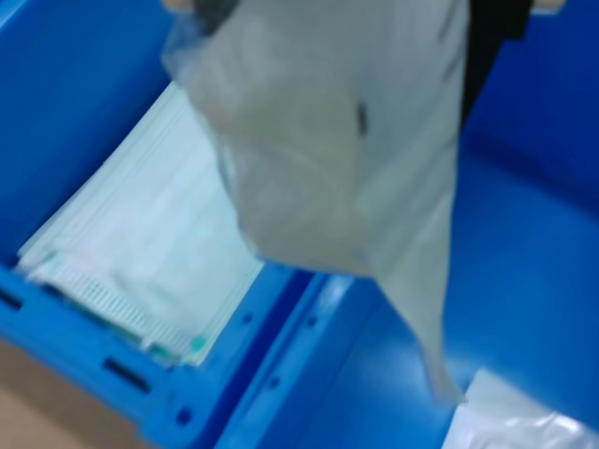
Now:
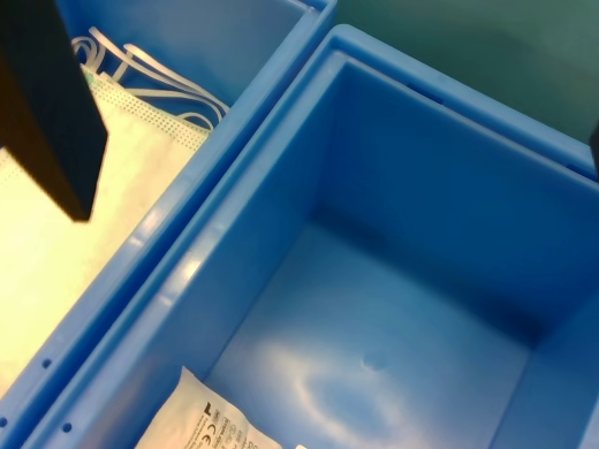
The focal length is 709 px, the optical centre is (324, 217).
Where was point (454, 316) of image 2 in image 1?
out of view
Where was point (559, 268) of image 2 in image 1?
out of view
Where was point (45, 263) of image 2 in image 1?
[215, 199]
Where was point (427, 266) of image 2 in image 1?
[589, 196]
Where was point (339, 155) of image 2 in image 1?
[506, 81]
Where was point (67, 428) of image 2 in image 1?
[311, 323]
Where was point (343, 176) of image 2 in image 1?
[507, 104]
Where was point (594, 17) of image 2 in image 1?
out of view
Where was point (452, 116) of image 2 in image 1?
out of view
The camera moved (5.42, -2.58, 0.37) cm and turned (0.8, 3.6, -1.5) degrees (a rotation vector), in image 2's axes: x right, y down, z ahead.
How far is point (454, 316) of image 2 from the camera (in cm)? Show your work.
In image 1: out of view, so can't triangulate
Estimated depth ≈ 33.5 cm
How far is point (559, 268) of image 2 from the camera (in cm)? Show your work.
In image 1: out of view, so can't triangulate
Estimated depth ≈ 29.0 cm
